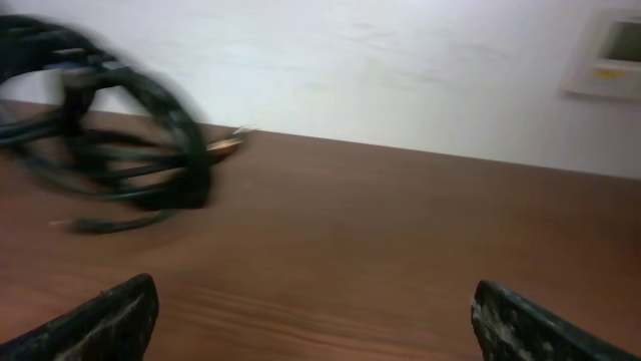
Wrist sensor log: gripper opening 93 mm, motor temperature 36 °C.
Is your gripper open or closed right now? My gripper is open, with its two fingers wide apart.
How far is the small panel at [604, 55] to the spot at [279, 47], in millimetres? 510 millimeters
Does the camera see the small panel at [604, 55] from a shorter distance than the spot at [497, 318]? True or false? false
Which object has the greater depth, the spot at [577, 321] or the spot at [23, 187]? the spot at [23, 187]
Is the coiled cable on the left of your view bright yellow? No, it's black or very dark.
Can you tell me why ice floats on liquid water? Ice floats because water expands as it freezes, making ice less dense than liquid water.
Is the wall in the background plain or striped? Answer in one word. Plain
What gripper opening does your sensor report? My sensor reports a gripper opening of 93 mm.
